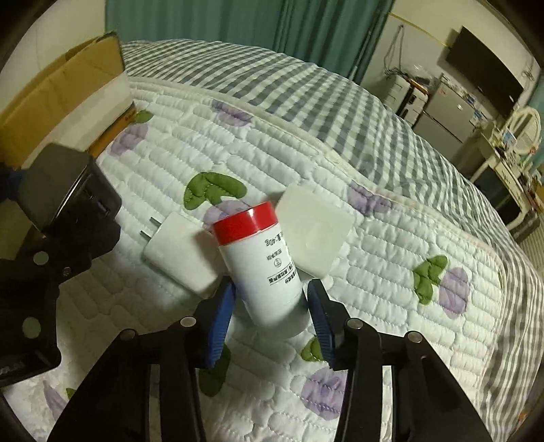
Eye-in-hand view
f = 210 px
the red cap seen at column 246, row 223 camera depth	0.094 metres
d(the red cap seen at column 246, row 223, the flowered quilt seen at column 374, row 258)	0.103 metres
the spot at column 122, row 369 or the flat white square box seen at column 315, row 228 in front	the spot at column 122, row 369
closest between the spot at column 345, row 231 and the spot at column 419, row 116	the spot at column 345, row 231
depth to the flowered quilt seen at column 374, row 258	0.142 metres
